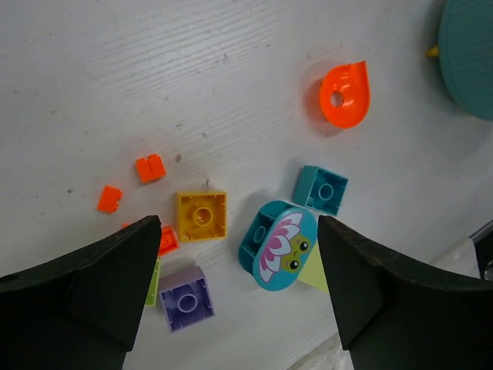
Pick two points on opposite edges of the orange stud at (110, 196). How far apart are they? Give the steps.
Actual size ≈ 1.6 cm
Endpoints: (105, 211), (114, 187)
Size in pixels = √((114 − 105)² + (211 − 187)²) = 26 px
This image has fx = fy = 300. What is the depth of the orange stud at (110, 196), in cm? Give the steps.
Distance from the camera = focal length × actual size / size in pixels = 300 × 1.6 / 26 = 18.5 cm
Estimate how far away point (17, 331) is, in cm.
6.1
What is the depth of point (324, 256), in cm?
14.0
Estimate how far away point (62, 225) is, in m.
0.19
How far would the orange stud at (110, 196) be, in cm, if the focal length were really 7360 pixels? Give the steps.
Distance from the camera = focal length × actual size / size in pixels = 7360 × 1.6 / 26 = 452.9 cm
